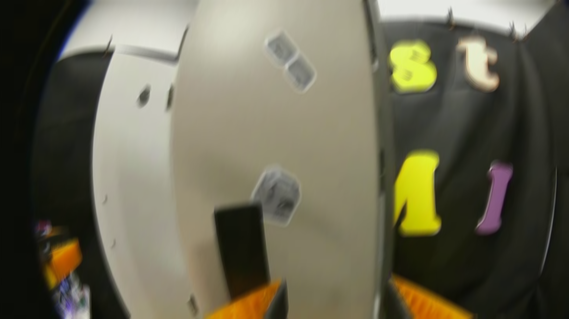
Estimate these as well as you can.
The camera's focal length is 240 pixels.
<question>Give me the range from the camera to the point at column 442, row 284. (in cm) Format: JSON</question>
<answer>{"answer_cm": 69.2}</answer>
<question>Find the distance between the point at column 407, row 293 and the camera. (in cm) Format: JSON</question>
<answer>{"answer_cm": 10.1}</answer>
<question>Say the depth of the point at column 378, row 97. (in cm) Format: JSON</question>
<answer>{"answer_cm": 28.5}</answer>
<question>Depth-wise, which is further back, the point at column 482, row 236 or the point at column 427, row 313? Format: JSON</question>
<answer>{"answer": "point at column 482, row 236"}</answer>
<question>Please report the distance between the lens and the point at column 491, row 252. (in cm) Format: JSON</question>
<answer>{"answer_cm": 61.2}</answer>
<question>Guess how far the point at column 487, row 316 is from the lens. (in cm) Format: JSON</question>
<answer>{"answer_cm": 52.0}</answer>
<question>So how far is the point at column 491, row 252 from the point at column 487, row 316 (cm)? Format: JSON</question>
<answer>{"answer_cm": 43.1}</answer>
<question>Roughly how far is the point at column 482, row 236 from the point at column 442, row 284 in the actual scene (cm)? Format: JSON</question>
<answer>{"answer_cm": 30.0}</answer>
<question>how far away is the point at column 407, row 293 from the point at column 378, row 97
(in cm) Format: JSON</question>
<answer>{"answer_cm": 26.6}</answer>
